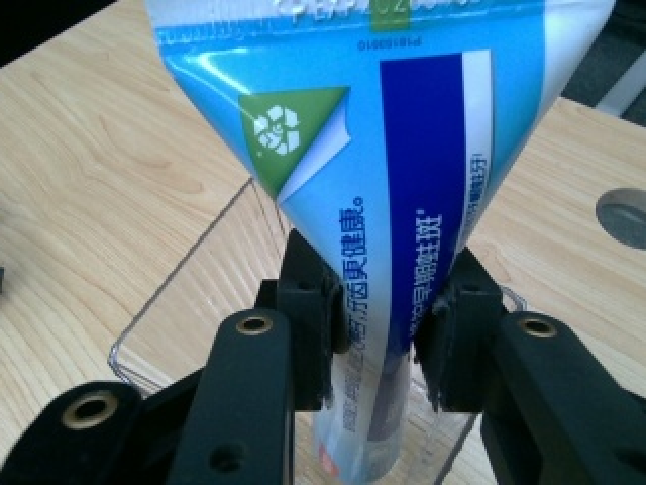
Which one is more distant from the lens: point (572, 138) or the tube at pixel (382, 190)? It would be point (572, 138).
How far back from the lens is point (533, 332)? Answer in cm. That's 7.3 centimetres.
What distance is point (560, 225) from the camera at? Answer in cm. Approximately 27.9 centimetres.
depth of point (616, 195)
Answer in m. 0.289 metres, roughly.
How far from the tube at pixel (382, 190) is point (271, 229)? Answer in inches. It's about 5.1 inches.
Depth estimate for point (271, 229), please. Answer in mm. Roughly 189 millimetres from the viewpoint.
